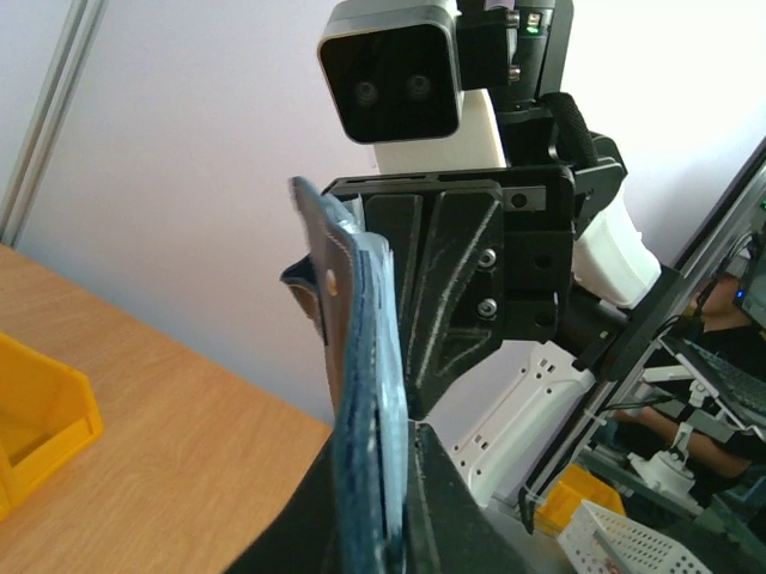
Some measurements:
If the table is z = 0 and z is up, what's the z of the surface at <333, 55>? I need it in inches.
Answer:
~17.1 in
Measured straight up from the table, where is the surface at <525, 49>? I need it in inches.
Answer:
~19.3 in
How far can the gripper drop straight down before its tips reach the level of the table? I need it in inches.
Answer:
~14.3 in
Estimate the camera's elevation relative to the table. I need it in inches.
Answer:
~16.3 in
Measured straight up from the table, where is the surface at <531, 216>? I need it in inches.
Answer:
~16.6 in
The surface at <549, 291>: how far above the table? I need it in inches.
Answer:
~15.8 in
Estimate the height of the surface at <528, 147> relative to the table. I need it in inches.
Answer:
~18.1 in
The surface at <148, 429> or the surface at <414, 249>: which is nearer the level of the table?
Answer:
The surface at <148, 429>
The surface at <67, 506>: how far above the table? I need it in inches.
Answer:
~0.0 in
